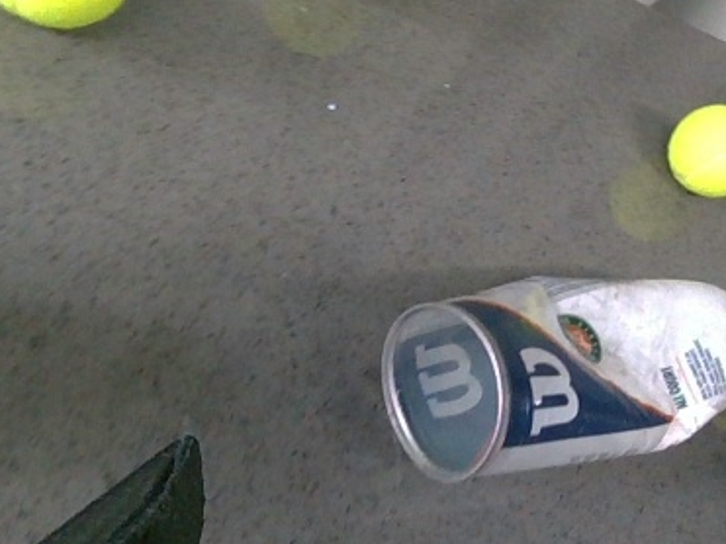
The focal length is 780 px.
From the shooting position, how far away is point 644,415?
33.8 cm

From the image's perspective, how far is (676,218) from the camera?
0.554m

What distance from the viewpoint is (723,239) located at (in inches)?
22.41

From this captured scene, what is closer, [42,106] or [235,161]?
[42,106]

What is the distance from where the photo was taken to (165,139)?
1.221ft

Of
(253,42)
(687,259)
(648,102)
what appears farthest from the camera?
(648,102)

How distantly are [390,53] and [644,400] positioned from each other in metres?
0.266

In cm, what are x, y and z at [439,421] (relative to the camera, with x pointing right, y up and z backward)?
(3.2, -6.2, -32.2)

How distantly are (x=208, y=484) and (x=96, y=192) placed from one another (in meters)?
0.132

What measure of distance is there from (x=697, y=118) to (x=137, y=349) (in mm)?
426

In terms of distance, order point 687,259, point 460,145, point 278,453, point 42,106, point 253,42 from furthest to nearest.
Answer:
point 687,259, point 460,145, point 253,42, point 42,106, point 278,453

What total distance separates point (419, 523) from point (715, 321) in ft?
0.597

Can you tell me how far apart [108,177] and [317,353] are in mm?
117

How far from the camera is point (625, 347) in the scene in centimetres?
34.5

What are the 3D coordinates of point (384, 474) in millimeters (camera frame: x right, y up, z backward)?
(10, -87, -334)

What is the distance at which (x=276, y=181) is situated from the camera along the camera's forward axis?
0.391 m

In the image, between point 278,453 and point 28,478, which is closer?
point 28,478

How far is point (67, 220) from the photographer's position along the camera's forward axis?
328mm

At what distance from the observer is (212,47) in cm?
41.7

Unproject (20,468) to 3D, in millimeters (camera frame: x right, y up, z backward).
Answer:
(-115, -67, -273)

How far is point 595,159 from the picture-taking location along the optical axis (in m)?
0.541

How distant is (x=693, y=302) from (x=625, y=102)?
27.2 centimetres

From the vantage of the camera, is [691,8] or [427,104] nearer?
[427,104]
